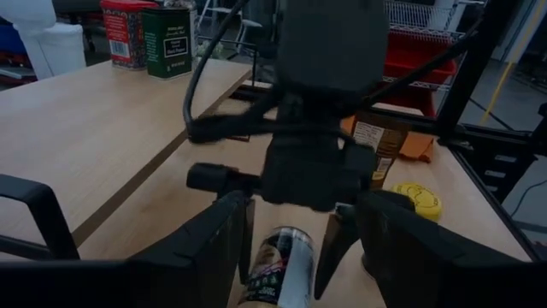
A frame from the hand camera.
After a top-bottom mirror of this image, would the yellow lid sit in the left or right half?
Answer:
right
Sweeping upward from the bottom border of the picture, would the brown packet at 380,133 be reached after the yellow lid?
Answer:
yes
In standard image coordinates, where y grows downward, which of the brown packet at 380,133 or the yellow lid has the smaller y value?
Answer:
the brown packet
